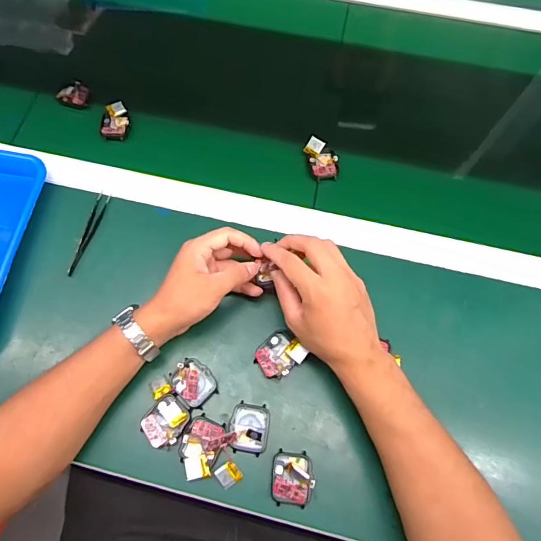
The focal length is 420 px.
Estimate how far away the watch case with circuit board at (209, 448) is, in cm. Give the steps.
Edge pixels: (223, 425), (187, 481)
True span ≈ 6.4 cm
Span in pixels = √((223 − 187)² + (481 − 425)²) = 67 px
Distance from the camera = focal length × true span / span in pixels = 420 × 6.4 / 67 = 40.1 cm
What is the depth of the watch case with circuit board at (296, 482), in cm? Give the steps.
Edge pixels: (301, 452), (301, 507)
True span ≈ 5.3 cm
Span in pixels = 507 − 452 = 55 px
Distance from the camera = focal length × true span / span in pixels = 420 × 5.3 / 55 = 40.5 cm
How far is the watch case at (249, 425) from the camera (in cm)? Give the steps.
Edge pixels: (249, 403), (249, 453)
True span ≈ 5.0 cm
Span in pixels = 453 − 403 = 50 px
Distance from the camera = focal length × true span / span in pixels = 420 × 5.0 / 50 = 42.0 cm
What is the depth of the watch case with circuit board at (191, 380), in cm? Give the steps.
Edge pixels: (176, 364), (209, 397)
True span ≈ 4.9 cm
Span in pixels = √((209 − 176)² + (397 − 364)²) = 47 px
Distance from the camera = focal length × true span / span in pixels = 420 × 4.9 / 47 = 43.8 cm
